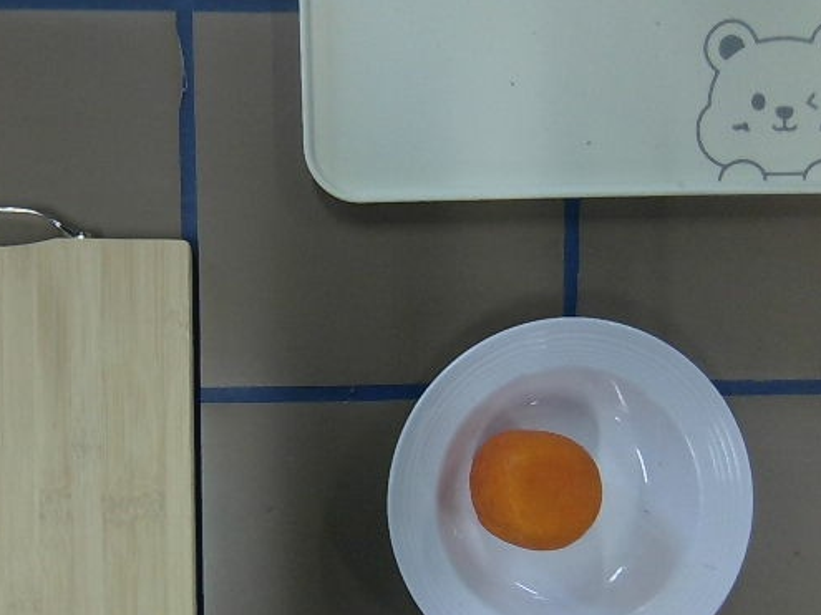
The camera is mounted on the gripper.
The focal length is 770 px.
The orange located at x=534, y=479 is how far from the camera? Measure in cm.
It's 46.7 centimeters away.
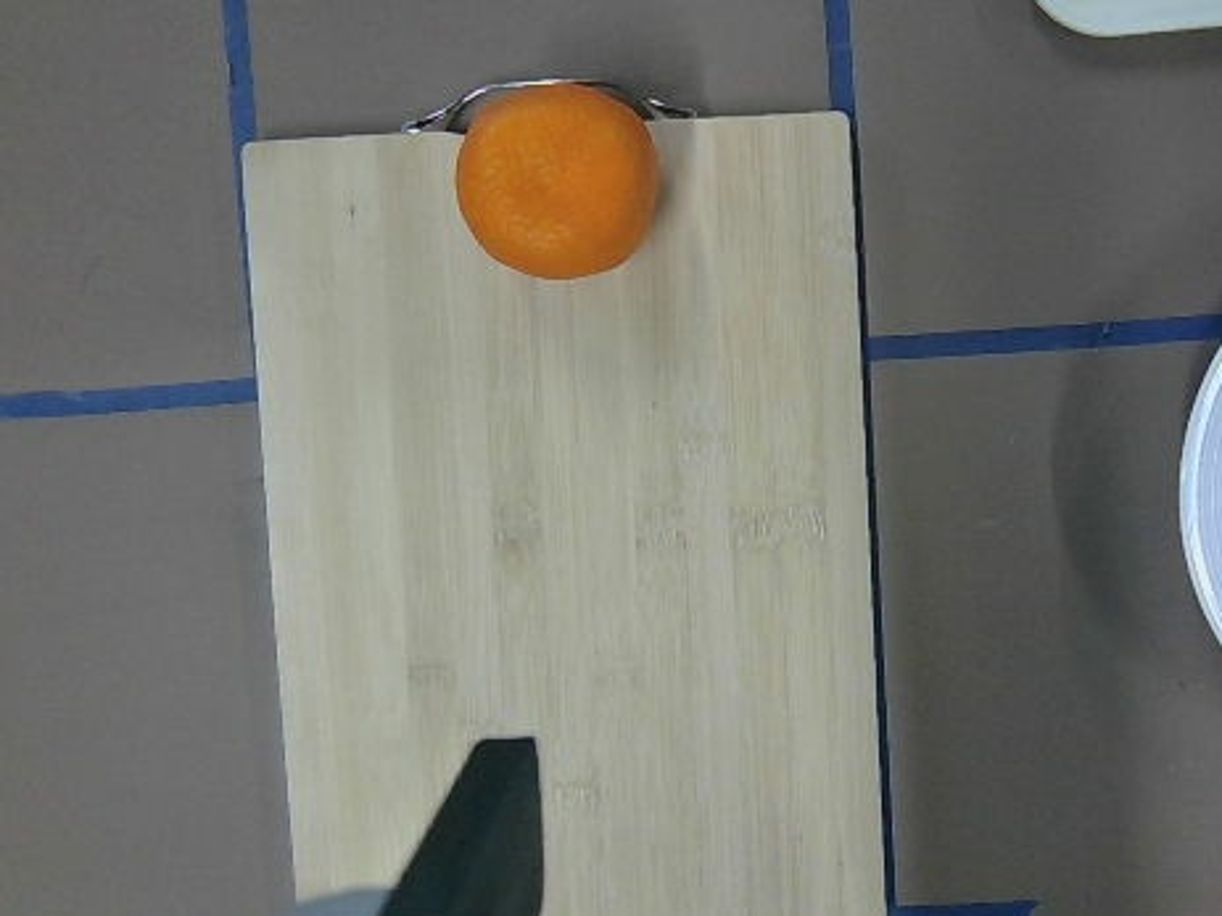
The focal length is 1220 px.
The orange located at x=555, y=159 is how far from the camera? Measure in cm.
It's 43.0 centimeters away.
